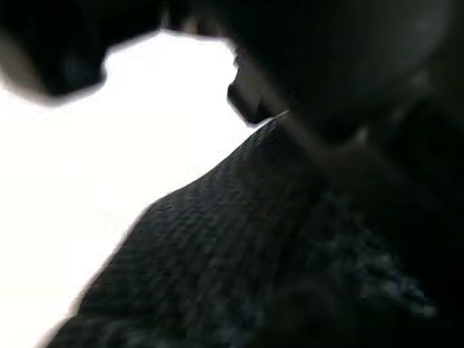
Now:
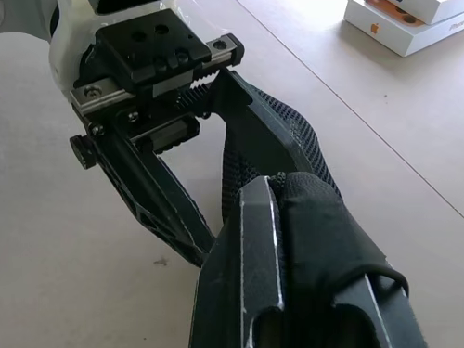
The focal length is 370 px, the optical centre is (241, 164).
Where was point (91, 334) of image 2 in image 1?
out of view
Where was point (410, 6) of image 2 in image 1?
out of view
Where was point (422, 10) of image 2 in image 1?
out of view
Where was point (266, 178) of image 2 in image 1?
on the gripper
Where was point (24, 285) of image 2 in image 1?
out of view
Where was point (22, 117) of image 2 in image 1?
out of view
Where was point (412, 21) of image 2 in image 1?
out of view
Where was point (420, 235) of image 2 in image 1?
out of view
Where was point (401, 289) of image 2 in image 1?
on the gripper
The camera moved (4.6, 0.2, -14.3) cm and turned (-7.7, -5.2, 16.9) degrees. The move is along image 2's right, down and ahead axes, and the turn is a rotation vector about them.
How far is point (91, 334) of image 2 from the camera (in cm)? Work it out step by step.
In image 1: out of view, so can't triangulate
Depth ≈ 20.3 cm
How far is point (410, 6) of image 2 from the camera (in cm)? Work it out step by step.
In image 1: out of view, so can't triangulate
Depth ≈ 37.1 cm
